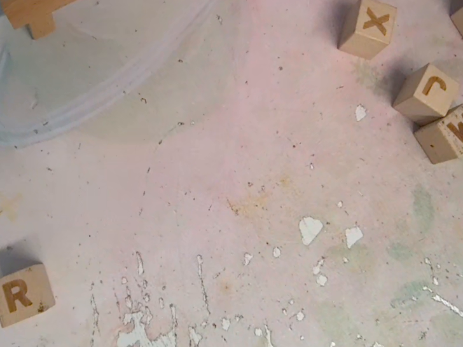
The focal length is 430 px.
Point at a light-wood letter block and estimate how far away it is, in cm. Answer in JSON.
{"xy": [24, 295], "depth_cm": 28.0}
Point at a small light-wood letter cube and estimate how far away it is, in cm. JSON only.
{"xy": [431, 89], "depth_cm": 32.5}
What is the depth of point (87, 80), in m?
0.33
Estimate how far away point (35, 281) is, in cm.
28.2
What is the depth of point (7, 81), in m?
0.32
